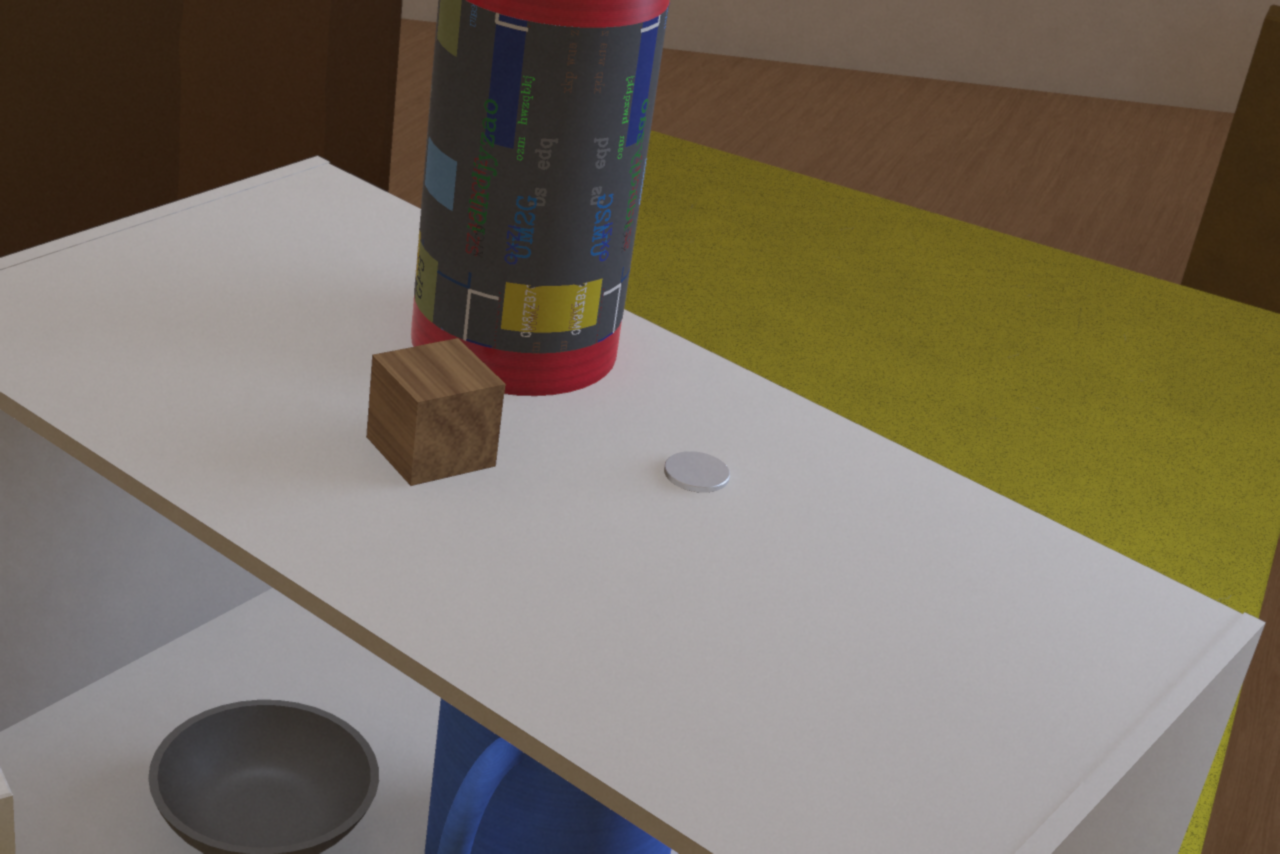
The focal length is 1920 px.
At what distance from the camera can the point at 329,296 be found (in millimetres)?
617

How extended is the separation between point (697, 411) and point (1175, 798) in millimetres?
178

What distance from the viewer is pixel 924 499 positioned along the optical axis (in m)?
0.560

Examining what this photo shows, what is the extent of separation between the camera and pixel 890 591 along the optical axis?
518mm

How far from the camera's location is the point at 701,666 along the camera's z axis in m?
0.479

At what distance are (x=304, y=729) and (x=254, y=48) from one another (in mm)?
1014

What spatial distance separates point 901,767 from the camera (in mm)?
456

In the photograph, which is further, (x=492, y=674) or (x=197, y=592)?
(x=197, y=592)

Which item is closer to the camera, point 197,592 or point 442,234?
point 442,234

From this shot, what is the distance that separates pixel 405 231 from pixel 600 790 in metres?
0.280

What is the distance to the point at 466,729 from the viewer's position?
60.7 centimetres

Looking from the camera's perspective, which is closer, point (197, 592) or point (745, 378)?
point (745, 378)

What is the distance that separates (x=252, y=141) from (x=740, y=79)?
7.622 feet

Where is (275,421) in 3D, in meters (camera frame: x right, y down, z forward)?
(-0.104, -0.002, 0.549)

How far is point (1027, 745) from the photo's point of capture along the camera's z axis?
1.542ft

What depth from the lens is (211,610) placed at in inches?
29.87

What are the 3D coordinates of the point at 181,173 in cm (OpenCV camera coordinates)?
(-36.9, -20.4, 154.5)

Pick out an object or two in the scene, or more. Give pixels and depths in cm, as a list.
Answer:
- coin (696, 471): 55.3 cm
- bowl (263, 779): 68.3 cm
